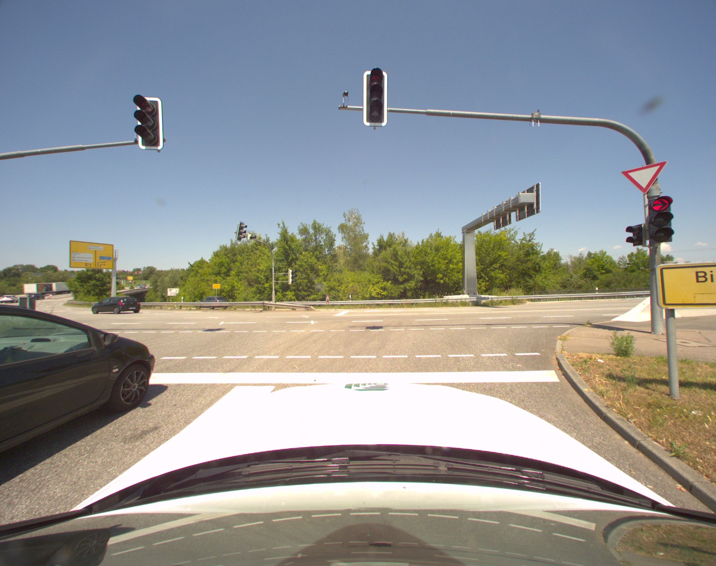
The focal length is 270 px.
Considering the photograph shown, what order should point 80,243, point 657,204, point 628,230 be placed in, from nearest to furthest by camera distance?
point 657,204
point 628,230
point 80,243

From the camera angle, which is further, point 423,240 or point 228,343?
point 423,240

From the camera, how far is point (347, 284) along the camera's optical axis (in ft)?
101

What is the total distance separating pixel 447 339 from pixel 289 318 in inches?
385

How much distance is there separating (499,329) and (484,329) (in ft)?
1.52

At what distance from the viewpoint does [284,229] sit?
32567 millimetres

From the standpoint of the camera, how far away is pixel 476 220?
25.0 meters

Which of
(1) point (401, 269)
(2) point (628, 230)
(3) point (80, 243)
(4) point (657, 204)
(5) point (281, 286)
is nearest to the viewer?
(4) point (657, 204)

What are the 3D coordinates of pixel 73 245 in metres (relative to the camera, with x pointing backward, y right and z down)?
(-34.69, -37.45, -4.55)

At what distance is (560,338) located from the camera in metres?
6.84

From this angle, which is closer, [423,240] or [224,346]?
[224,346]

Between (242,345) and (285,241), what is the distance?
25116 mm

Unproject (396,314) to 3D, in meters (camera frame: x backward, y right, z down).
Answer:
(-15.38, 1.94, 1.90)

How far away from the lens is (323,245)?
3761 centimetres

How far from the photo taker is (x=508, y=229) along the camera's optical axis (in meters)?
36.8

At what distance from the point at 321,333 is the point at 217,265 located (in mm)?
39390

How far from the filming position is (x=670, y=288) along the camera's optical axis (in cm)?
315

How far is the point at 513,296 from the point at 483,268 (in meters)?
6.80

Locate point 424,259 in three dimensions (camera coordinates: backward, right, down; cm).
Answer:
(-2896, 663, -234)

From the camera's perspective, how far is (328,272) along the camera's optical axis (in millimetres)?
31606

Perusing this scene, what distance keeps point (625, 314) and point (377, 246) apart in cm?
2631

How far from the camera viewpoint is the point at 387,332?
342 inches

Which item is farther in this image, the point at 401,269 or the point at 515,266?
the point at 515,266
